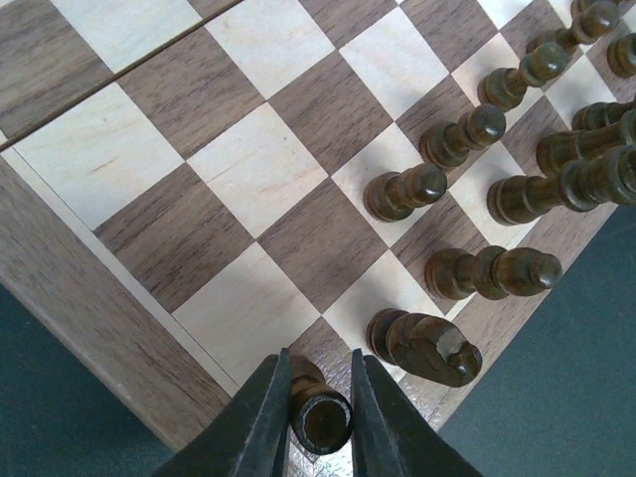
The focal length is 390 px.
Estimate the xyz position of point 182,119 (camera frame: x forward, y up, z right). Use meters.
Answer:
(0.110, 0.034, -0.039)

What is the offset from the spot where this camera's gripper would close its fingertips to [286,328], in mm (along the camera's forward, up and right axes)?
(17, 8, -10)

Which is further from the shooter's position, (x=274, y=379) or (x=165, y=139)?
(x=165, y=139)

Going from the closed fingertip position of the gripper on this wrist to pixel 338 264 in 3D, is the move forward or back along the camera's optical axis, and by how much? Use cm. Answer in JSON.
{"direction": "forward", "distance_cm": 2.4}

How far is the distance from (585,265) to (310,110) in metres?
0.149

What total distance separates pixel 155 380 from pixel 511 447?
0.472 feet

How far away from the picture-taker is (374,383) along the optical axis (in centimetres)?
7.4

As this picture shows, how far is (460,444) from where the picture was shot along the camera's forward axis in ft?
0.501

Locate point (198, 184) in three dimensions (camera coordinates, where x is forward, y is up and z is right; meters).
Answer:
(0.110, 0.016, -0.034)

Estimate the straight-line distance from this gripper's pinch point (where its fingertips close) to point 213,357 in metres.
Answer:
0.032

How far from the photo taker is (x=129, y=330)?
0.101 meters

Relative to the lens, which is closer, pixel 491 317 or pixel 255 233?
pixel 255 233

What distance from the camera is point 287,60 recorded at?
0.396 feet

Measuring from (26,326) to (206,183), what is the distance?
0.231 feet

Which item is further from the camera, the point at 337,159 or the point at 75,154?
the point at 337,159

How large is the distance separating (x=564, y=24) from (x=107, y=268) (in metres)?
0.191

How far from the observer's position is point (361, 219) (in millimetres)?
123

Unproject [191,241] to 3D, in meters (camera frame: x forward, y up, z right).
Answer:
(0.108, 0.000, -0.035)

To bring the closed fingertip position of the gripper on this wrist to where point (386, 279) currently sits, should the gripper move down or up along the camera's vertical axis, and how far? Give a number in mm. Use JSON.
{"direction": "up", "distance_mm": 21}

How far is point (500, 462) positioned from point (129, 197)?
170 millimetres

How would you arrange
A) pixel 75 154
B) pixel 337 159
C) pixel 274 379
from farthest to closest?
pixel 337 159, pixel 75 154, pixel 274 379

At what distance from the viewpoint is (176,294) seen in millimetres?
105

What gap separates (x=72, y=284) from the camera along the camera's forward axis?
0.098m

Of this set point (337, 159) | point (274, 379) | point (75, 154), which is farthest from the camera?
point (337, 159)

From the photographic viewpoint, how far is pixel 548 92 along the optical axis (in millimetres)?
151

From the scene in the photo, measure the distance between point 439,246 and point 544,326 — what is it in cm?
7.9

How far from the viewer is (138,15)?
0.109 meters
